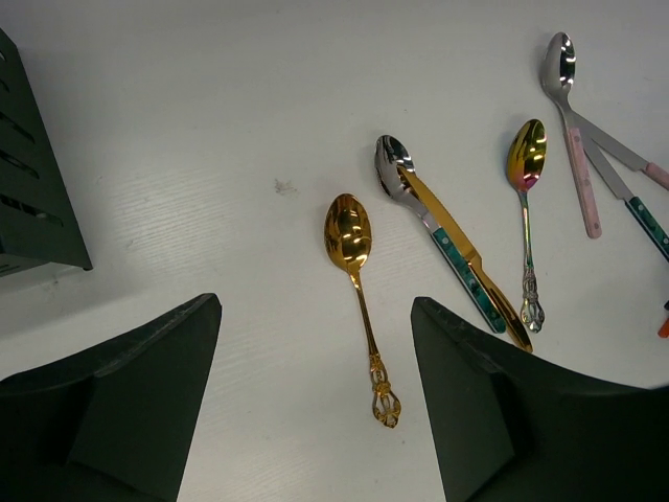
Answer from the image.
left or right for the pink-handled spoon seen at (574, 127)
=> I'd say right.
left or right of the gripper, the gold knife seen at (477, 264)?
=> I'd say right.
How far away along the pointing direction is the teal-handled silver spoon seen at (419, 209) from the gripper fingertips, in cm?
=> 18.8cm more.
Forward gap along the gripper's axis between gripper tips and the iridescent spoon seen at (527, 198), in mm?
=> I'd say 223mm.
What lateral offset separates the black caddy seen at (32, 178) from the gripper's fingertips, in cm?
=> That's 18.8cm left.
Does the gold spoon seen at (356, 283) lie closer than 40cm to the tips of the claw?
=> Yes
